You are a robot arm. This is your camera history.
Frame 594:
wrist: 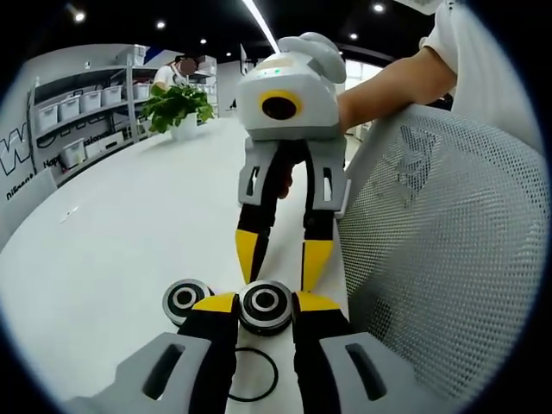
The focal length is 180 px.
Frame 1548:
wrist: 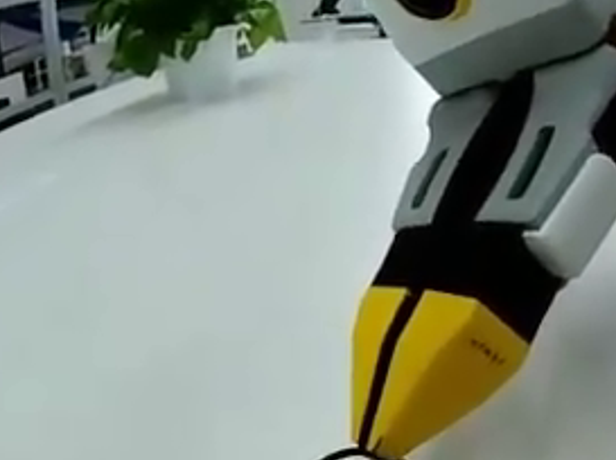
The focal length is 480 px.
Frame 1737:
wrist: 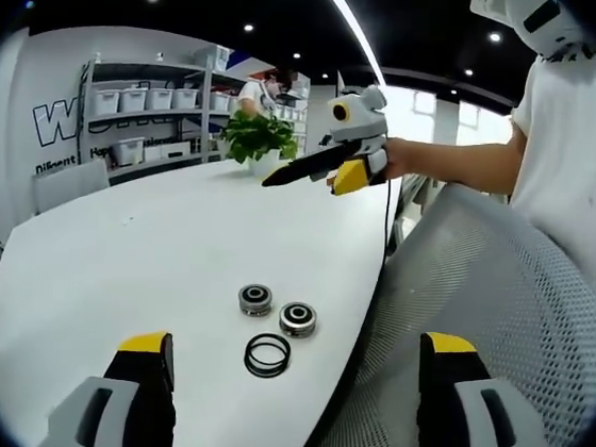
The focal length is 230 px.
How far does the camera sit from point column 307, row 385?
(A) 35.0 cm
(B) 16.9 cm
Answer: B
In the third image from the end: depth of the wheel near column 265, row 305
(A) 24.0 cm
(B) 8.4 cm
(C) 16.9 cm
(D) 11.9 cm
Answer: D
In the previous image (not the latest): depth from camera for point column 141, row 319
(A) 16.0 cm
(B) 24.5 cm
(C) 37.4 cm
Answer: B
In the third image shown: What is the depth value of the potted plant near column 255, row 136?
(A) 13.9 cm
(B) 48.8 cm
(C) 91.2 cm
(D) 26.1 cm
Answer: C
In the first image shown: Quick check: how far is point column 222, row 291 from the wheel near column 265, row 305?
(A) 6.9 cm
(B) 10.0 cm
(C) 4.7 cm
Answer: C
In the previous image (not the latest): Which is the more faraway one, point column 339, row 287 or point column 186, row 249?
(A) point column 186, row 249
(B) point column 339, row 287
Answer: A
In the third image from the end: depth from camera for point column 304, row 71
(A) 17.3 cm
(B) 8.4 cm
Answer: B
